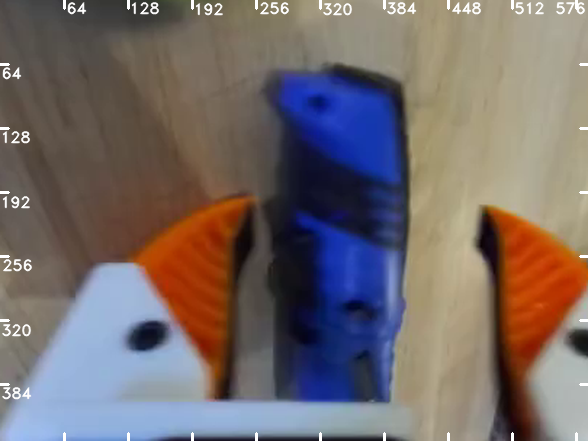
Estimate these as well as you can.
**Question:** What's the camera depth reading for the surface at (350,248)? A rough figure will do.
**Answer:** 0.17 meters

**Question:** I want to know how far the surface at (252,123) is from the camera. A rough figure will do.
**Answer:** 0.19 meters

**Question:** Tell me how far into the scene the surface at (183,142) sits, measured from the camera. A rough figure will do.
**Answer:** 0.17 meters

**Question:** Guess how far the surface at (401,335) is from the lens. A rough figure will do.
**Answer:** 0.30 meters

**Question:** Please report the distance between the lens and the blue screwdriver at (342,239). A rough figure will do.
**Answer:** 0.17 meters

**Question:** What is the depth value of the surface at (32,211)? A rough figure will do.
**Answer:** 0.16 meters

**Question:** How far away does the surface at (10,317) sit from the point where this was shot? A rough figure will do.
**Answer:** 0.17 meters

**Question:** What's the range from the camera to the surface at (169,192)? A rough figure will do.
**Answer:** 0.18 meters

